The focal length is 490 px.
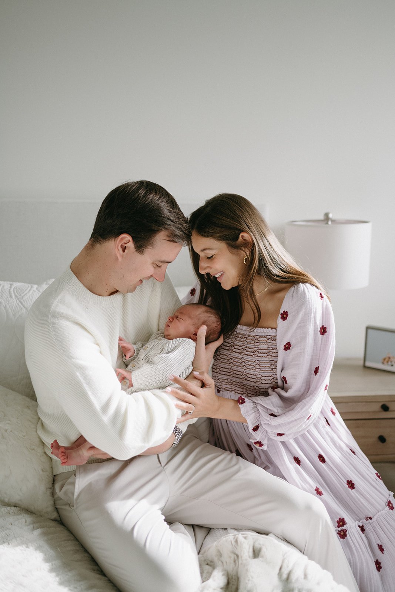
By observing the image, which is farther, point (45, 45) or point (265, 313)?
point (45, 45)

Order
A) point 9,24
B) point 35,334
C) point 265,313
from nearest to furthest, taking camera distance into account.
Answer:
point 35,334 < point 265,313 < point 9,24

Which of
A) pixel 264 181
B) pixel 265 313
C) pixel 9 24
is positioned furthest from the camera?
pixel 264 181

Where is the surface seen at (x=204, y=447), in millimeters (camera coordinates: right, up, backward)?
(22, -466, -1489)

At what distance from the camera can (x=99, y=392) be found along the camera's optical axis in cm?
116

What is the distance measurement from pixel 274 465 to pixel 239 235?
72 centimetres

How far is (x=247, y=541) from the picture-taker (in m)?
1.14

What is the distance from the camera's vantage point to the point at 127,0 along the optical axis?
2068 millimetres

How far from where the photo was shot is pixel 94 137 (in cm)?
216

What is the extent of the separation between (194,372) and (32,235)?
110 cm

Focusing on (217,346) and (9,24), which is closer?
(217,346)

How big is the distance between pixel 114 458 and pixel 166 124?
152 centimetres

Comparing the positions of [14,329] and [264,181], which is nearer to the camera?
[14,329]

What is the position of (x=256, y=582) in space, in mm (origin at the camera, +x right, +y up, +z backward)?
(124, -604, -1021)

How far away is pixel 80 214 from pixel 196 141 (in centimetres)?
64

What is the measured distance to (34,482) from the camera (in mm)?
1300

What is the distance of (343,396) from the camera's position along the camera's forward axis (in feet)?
6.72

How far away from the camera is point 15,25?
2.01 metres

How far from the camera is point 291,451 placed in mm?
1517

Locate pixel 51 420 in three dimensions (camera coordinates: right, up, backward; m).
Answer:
(-0.41, -0.35, -1.35)

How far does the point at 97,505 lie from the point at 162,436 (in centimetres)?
24

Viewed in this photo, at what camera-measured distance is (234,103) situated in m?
2.27

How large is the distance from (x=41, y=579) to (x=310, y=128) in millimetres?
2145
